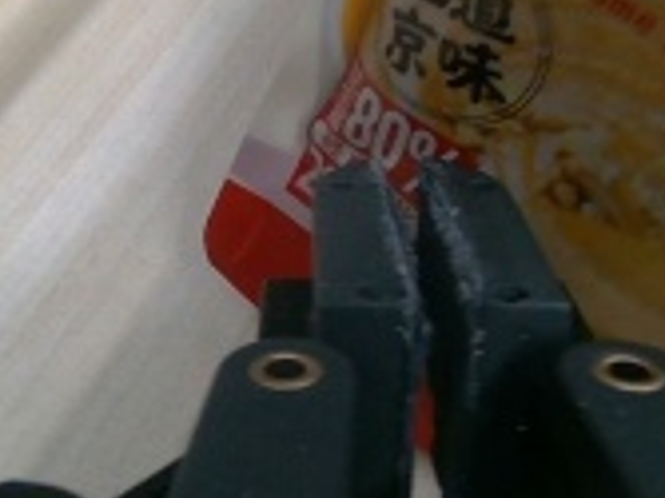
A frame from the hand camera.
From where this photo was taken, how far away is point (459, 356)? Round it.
I'd estimate 7 centimetres.
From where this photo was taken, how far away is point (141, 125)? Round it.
I'd estimate 16 centimetres.
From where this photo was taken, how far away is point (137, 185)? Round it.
I'd estimate 16 centimetres.
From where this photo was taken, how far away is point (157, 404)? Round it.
I'd estimate 14 centimetres.
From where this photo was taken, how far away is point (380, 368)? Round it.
I'd estimate 7 centimetres.
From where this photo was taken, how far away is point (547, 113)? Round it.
I'd estimate 12 centimetres.
